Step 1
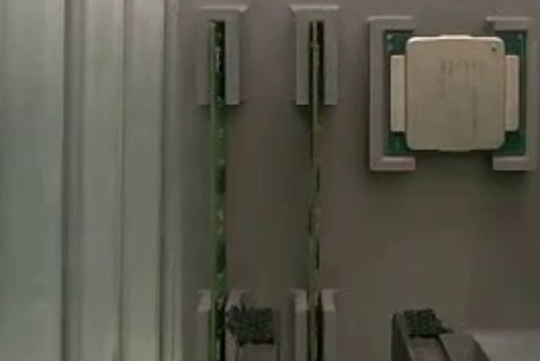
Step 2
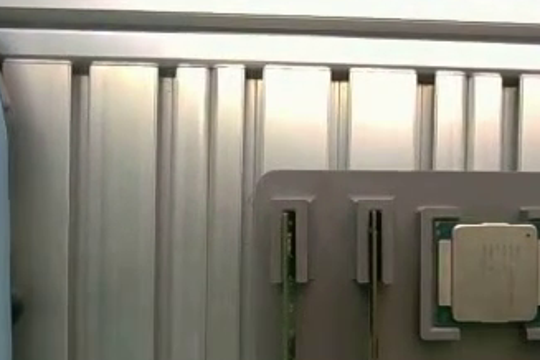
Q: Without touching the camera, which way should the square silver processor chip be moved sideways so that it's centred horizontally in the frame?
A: Left
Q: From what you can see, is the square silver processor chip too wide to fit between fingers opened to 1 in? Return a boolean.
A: True
